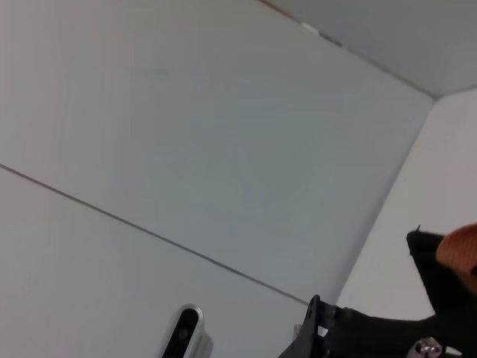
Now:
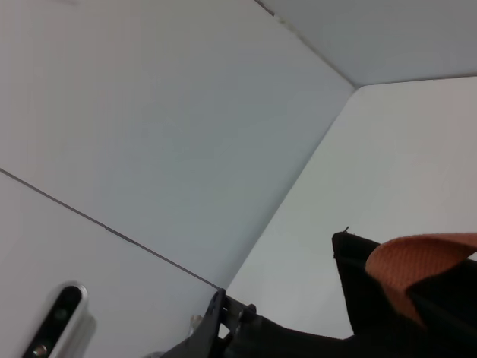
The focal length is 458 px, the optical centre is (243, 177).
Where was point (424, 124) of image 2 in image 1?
out of view
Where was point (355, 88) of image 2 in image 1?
[434, 99]
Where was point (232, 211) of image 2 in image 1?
[325, 235]
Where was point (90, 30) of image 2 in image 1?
[180, 88]
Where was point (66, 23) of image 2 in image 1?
[160, 85]
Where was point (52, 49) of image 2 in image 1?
[151, 109]
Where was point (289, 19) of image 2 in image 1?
[358, 46]
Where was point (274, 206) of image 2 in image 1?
[367, 226]
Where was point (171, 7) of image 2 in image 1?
[247, 56]
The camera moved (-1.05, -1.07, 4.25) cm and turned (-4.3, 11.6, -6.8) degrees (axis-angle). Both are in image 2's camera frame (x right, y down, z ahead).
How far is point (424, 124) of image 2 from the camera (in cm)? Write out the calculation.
In image 1: out of view, so can't triangulate
Estimated depth ≈ 56.1 cm
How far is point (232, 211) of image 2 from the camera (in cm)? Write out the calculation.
In image 1: (325, 235)
Lens distortion: small
Corrected for the turn = (325, 235) rotated by (4.3, -11.6, 6.8) degrees = (226, 203)
Disparity in y = 203 - 211 = -8 px, too small to triangulate
Estimated depth ≈ 73.9 cm
